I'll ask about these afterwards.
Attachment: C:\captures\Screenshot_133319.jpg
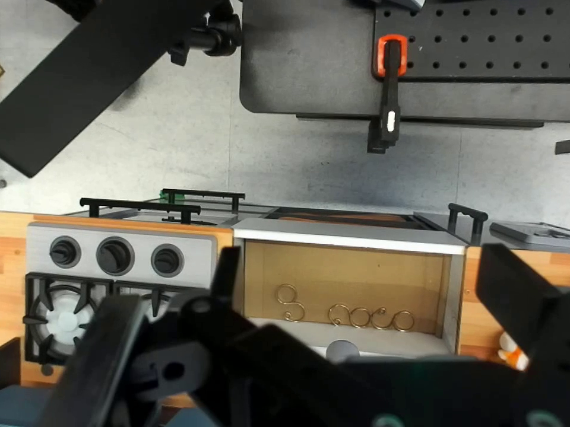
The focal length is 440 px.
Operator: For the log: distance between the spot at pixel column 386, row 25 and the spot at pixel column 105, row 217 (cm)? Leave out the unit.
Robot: 53.0
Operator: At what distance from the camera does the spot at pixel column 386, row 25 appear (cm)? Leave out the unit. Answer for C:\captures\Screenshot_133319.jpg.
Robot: 45.8
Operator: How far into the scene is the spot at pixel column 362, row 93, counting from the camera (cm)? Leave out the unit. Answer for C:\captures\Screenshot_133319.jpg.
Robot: 47.9
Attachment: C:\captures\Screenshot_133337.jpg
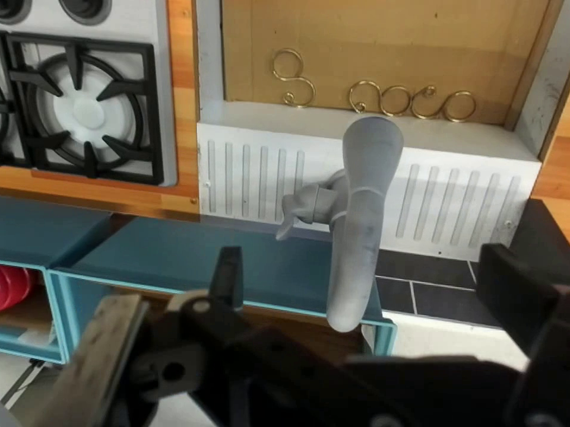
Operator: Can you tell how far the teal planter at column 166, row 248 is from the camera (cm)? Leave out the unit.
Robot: 41.3
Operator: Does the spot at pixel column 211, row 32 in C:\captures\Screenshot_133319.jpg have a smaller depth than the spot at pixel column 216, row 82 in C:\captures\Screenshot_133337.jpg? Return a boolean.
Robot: true
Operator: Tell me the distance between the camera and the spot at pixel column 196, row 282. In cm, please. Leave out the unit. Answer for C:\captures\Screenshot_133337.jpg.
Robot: 35.9
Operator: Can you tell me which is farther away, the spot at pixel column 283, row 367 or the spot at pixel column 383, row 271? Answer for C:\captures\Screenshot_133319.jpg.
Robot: spot at pixel column 383, row 271
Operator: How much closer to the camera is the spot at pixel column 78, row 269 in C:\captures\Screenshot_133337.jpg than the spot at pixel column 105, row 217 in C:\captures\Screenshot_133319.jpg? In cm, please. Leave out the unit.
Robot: 36.3
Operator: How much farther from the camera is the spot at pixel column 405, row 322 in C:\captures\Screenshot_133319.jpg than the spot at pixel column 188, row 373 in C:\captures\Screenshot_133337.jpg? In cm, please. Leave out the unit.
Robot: 59.0
